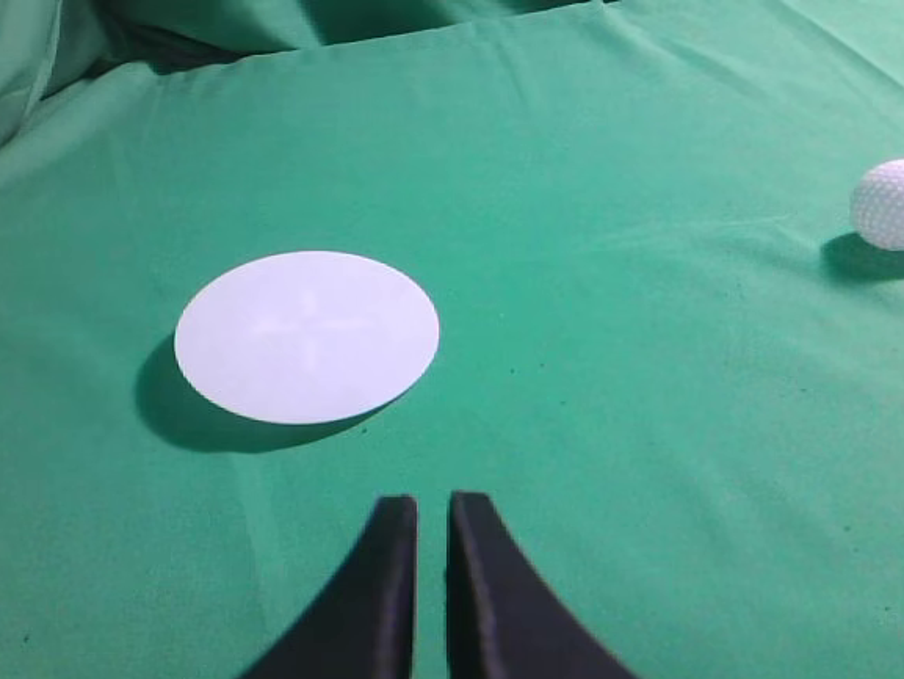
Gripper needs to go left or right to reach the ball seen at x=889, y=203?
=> Right.
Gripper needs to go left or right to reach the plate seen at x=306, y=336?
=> Left.
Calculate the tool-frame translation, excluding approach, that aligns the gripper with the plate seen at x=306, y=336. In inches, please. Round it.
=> Left: 2 in / down: 2 in.
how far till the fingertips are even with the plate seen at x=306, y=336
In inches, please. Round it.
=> 9 in.
